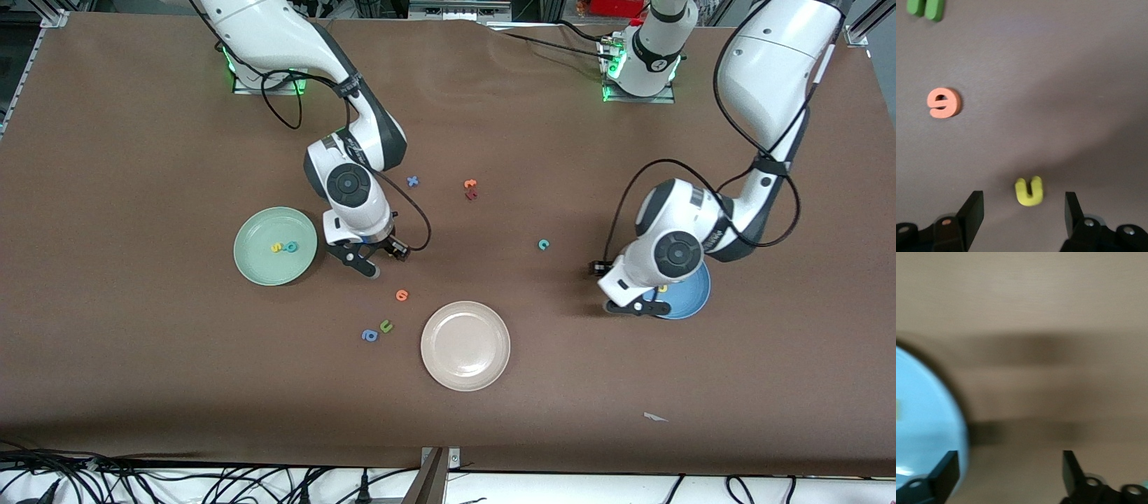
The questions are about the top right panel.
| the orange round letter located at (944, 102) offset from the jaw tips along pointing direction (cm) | 2.5 |
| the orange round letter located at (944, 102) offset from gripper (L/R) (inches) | left: 2.8 |
